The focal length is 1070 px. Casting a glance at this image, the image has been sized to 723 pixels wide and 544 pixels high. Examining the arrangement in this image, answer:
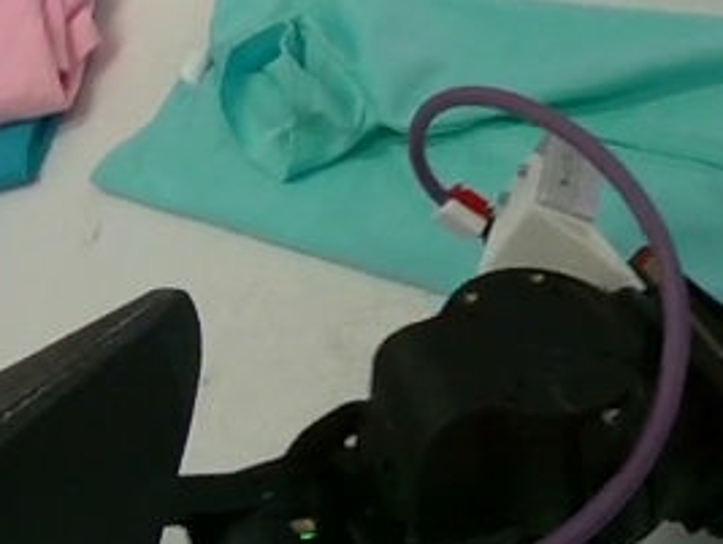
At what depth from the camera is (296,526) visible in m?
0.311

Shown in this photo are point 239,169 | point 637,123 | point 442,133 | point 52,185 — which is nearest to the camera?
point 637,123

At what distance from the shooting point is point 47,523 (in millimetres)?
109

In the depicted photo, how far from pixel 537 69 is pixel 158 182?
266 millimetres

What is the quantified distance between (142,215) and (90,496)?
24.06 inches

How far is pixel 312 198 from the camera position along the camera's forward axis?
639 millimetres

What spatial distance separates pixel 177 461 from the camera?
0.149 meters

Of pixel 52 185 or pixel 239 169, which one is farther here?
pixel 52 185

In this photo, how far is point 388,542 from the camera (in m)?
0.316

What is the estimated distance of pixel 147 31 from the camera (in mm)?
840

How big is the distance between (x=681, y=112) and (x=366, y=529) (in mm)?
325

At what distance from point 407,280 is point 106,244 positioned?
0.771 ft

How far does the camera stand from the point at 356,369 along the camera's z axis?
564mm

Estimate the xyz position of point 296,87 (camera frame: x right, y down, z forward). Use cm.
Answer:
(-4.0, -11.6, 67.1)

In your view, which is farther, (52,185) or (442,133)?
(52,185)

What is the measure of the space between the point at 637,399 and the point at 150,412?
0.181 m

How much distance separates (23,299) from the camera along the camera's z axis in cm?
72.7

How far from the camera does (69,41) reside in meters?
0.819

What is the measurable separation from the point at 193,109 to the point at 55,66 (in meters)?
0.127

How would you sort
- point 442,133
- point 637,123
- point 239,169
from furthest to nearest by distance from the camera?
point 239,169 → point 442,133 → point 637,123

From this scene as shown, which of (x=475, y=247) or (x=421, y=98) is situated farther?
(x=421, y=98)

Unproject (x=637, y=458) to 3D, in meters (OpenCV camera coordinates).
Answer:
(0.077, 0.052, 0.295)

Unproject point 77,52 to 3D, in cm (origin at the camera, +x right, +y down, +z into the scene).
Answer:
(-21.3, -16.7, 82.1)
